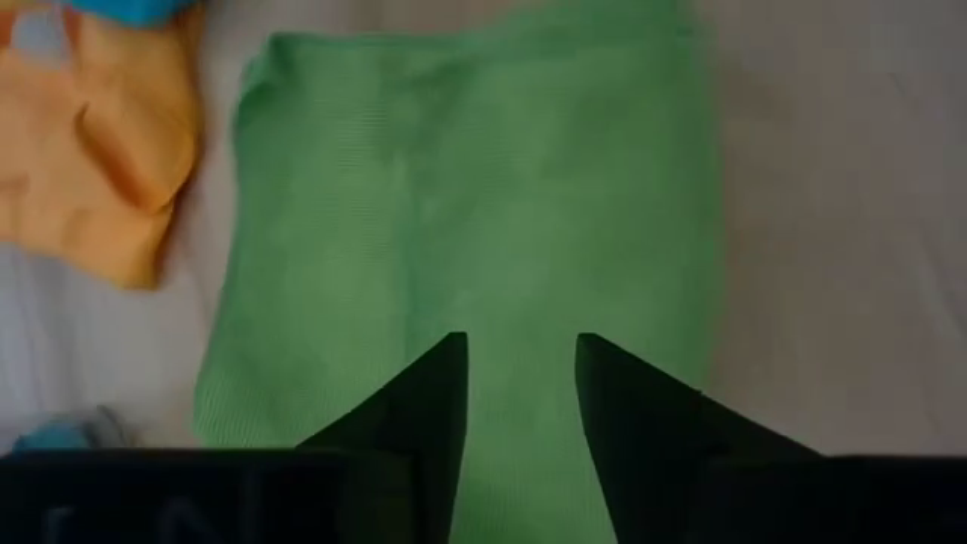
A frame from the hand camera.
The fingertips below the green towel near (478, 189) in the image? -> yes
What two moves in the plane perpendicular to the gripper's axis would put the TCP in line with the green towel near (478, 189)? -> left 1.4 centimetres, then up 2.4 centimetres
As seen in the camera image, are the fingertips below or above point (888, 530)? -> above
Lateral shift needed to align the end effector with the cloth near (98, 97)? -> left 20.7 centimetres
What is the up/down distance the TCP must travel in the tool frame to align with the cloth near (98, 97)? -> up 5.7 centimetres
